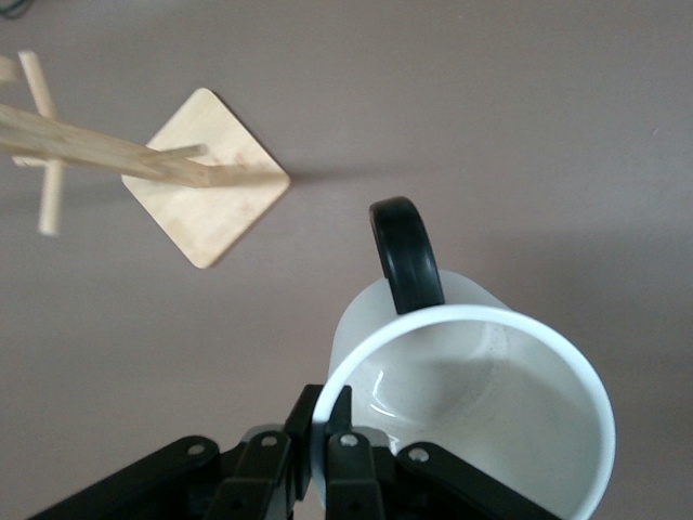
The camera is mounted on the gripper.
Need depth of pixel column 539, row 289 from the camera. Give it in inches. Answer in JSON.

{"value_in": 18.2}

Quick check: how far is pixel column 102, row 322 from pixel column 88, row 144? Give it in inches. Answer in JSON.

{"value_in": 12.6}

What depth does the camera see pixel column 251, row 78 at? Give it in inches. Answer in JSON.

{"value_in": 19.5}

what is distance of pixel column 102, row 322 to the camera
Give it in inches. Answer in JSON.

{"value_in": 21.8}

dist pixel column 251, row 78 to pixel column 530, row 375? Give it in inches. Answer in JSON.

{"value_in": 18.2}

